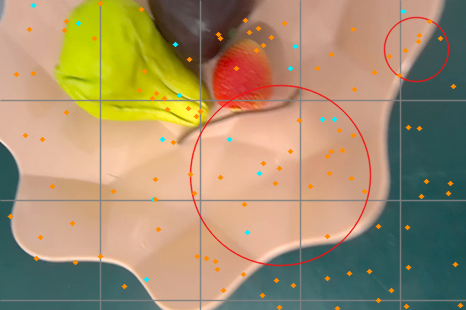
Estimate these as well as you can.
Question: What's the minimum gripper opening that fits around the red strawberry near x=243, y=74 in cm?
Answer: Around 3.4 cm, I'd say.

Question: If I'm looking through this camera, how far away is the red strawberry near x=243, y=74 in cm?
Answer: Estimated at 18.1 cm.

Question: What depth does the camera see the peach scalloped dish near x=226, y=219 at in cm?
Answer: Approximately 19.0 cm.

